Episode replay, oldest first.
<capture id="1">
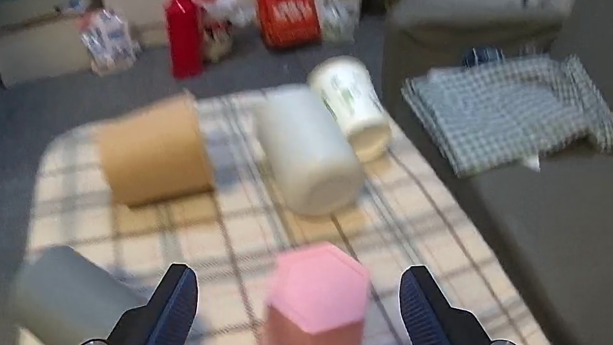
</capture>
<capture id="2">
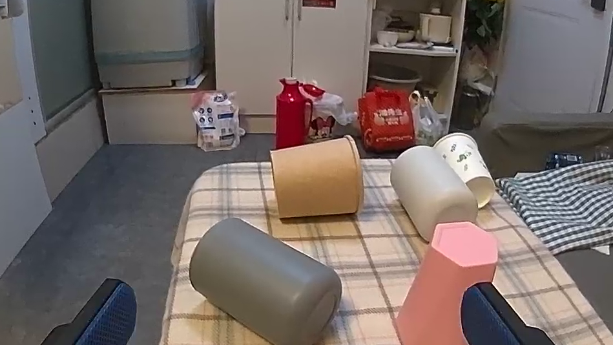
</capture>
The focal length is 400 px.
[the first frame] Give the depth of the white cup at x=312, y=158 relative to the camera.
Maybe 30.8 cm.
